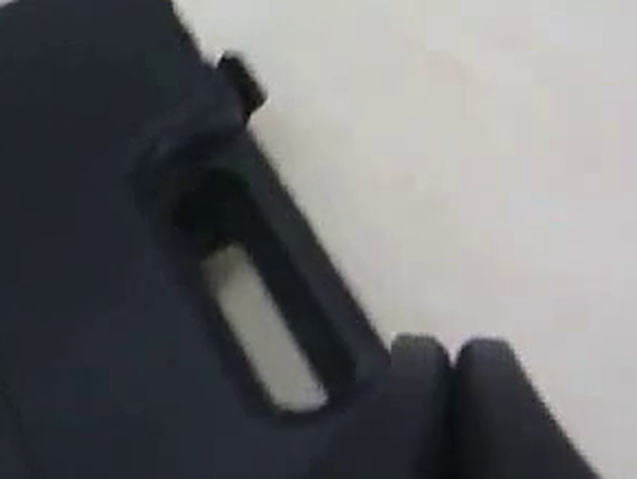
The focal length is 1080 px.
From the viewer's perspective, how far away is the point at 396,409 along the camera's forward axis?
3.86 inches

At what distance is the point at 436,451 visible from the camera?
93 mm

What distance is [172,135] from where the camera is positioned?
0.37m

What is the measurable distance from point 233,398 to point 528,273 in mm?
167

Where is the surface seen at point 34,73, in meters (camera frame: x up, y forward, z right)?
(0.058, 0.384, -0.098)

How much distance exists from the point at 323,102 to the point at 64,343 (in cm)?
19.3

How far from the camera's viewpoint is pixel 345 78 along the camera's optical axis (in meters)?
0.49

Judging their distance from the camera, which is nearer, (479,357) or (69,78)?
(479,357)

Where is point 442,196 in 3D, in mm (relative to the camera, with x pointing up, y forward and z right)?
(18, 460, 53)

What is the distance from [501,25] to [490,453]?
452mm

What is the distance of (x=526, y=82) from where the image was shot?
0.50 m

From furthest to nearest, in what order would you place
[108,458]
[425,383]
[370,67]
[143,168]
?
[370,67], [143,168], [108,458], [425,383]

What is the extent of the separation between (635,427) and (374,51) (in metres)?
0.21

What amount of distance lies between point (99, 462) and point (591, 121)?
0.28 metres

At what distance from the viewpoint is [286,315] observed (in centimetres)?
39.4

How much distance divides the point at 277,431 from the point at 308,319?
0.209ft

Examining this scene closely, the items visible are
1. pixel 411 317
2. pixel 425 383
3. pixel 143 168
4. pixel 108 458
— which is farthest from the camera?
pixel 411 317

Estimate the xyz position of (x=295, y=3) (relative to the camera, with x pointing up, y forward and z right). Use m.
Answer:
(0.113, 0.513, -0.011)

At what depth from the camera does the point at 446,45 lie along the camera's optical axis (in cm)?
50.8

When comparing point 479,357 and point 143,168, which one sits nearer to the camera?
point 479,357

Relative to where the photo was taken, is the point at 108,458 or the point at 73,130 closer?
the point at 108,458

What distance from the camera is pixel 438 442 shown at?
9.4 cm

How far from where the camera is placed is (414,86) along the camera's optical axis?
0.49 m
